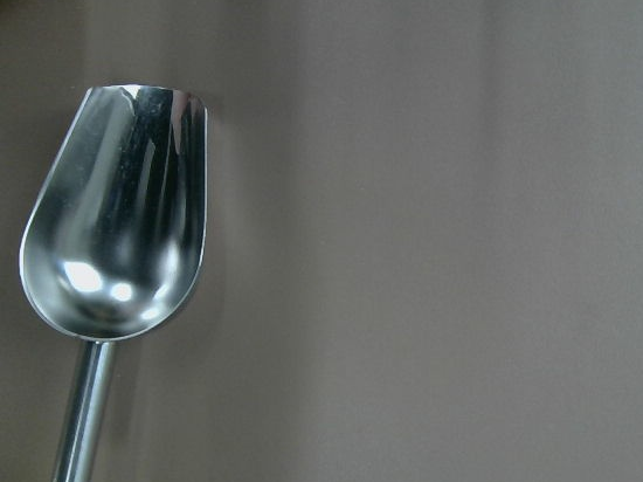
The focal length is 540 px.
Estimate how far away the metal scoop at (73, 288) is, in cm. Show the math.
Actual size: about 7.7 cm
Endpoints: (20, 267), (159, 323)
Size in the image = sqrt((159 - 20)^2 + (323 - 267)^2) = 150 px
Depth = focal length * actual size / size in the image = 540 * 7.7 / 150 = 27.7 cm
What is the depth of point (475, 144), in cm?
31.2
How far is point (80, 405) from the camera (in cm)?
28.4
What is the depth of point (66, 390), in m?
0.327
